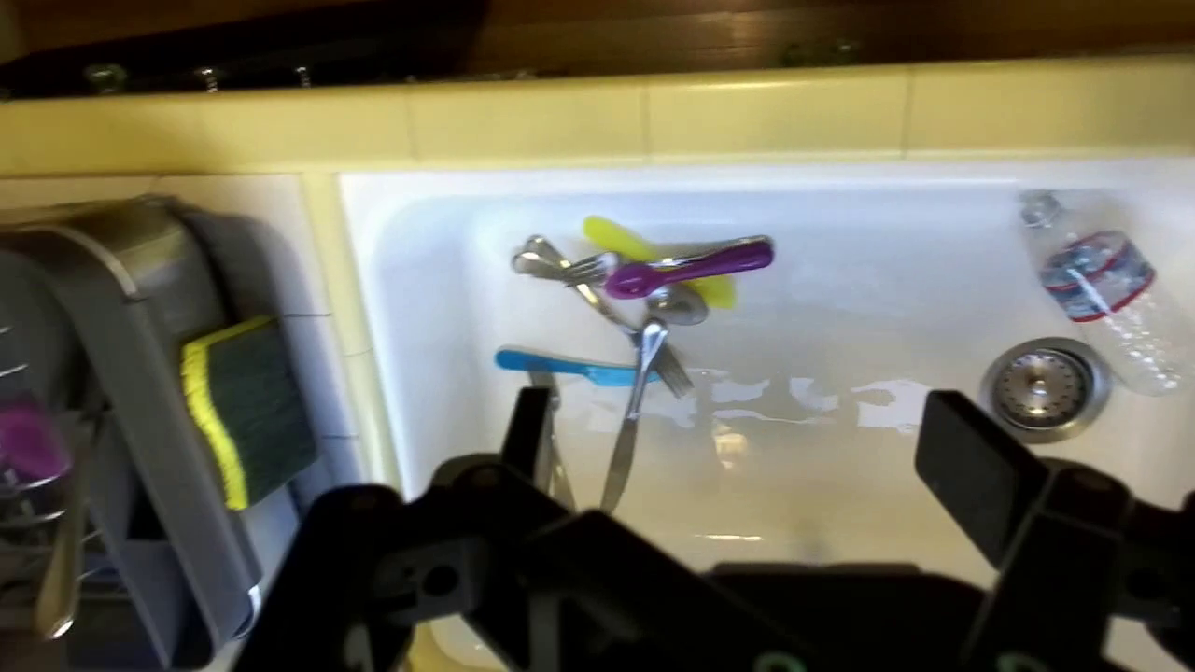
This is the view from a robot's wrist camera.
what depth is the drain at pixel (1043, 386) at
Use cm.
63.6 centimeters or so.

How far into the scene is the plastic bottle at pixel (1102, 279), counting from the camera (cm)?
Looks like 55.5 centimeters.

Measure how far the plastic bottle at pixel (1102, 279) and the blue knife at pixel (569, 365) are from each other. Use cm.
About 46.8 centimeters apart.

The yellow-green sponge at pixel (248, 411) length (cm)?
It measures roughly 12.1 centimeters.

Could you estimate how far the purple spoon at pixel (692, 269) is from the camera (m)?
I'd say 0.629 meters.

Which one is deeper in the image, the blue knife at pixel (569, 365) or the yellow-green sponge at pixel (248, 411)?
The more distant is the blue knife.

